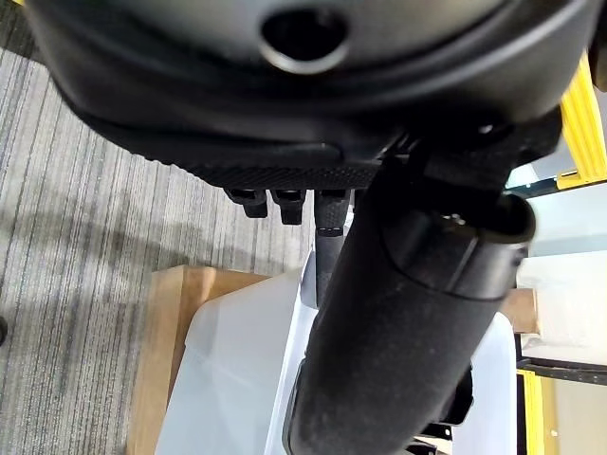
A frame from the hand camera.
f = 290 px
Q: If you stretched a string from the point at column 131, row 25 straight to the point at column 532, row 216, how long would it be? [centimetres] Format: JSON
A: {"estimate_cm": 9.0}
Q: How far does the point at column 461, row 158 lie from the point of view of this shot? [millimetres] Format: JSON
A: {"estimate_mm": 65}
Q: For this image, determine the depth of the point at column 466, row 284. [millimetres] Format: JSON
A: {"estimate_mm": 67}
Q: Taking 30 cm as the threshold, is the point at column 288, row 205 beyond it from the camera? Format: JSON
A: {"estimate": false}
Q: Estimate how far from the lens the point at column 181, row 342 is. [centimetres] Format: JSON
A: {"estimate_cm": 46.3}
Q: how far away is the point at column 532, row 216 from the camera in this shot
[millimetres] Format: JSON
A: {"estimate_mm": 70}
